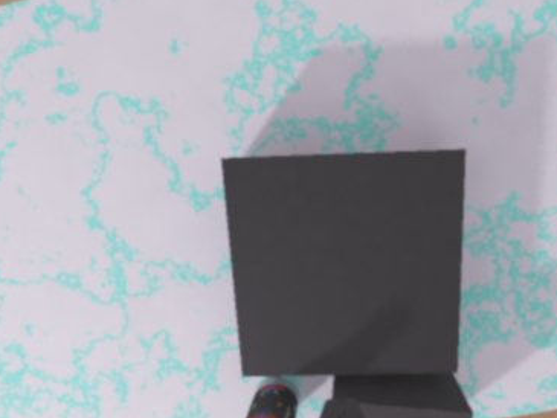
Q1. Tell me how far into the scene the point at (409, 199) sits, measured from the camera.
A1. 12.8 inches

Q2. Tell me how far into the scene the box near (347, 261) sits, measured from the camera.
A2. 13.5 inches

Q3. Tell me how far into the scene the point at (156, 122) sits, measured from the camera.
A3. 17.0 inches

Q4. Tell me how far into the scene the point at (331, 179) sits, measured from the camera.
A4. 13.2 inches

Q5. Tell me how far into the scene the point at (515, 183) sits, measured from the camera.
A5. 14.6 inches

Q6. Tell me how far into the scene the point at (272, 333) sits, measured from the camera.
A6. 14.4 inches

